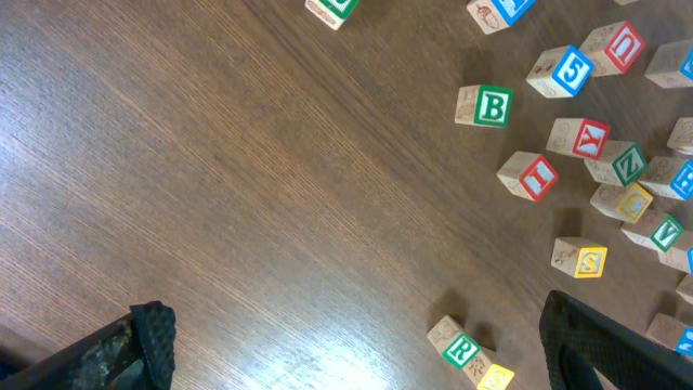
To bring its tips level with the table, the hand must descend 202 mm.
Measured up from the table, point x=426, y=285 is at 0 mm.
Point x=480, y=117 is 30 mm above the table.
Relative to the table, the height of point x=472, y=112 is 25 mm.
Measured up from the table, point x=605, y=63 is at 24 mm.
